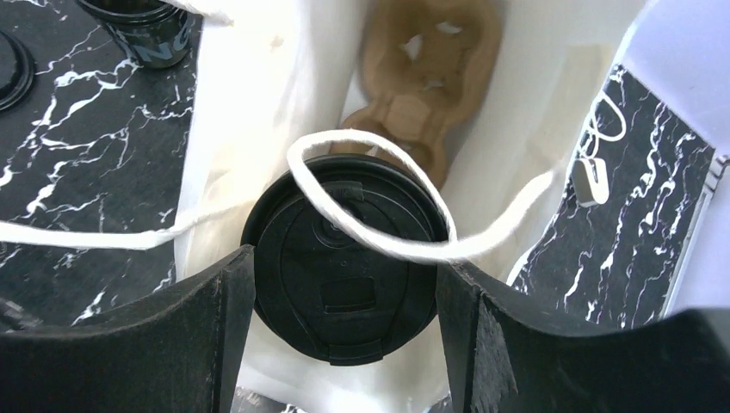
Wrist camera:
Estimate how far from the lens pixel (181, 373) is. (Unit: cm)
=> 8.3 cm
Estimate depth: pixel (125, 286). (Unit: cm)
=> 34.2 cm
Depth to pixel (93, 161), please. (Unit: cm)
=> 35.1 cm
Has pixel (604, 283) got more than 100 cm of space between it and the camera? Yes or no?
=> no
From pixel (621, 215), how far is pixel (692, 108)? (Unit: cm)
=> 23.8 cm
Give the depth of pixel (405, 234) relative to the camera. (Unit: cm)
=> 14.3 cm
